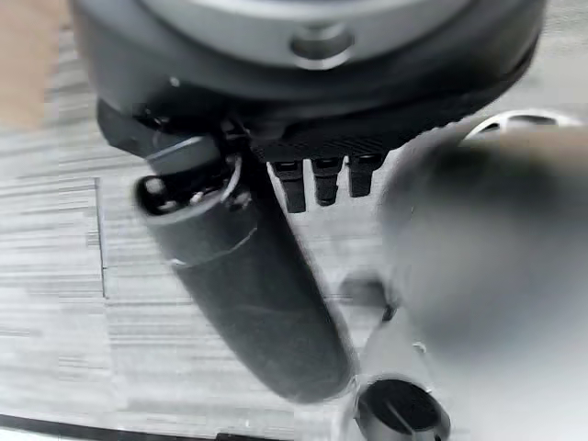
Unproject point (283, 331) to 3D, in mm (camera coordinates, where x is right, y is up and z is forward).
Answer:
(-3, -30, 81)

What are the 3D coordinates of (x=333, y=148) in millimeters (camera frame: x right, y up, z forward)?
(11, 21, 72)

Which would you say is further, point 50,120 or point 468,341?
point 50,120

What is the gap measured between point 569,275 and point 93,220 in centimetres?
95.1

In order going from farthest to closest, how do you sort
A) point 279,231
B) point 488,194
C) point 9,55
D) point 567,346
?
point 9,55, point 488,194, point 567,346, point 279,231

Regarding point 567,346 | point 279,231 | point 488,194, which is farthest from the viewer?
point 488,194

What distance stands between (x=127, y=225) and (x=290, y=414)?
2.088 ft

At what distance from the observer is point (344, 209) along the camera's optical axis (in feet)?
2.02

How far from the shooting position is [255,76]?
0.157ft

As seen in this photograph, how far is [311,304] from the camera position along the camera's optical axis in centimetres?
8.4

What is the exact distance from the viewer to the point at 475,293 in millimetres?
135

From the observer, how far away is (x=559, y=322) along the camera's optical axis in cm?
11.4

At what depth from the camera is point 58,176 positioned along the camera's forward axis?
2.669 ft

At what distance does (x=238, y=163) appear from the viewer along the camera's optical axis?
6.1 centimetres

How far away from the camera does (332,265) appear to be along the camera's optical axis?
62.3cm

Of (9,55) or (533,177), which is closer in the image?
(533,177)

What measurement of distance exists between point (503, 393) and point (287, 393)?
11.2 centimetres

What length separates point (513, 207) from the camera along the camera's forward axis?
12.8 centimetres

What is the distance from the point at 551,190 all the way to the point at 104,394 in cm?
102.7

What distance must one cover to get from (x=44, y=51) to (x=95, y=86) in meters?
0.91

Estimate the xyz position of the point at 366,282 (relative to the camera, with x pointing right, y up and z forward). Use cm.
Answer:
(16.0, -11.5, 60.7)

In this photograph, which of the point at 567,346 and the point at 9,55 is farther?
the point at 9,55

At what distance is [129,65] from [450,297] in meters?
0.16
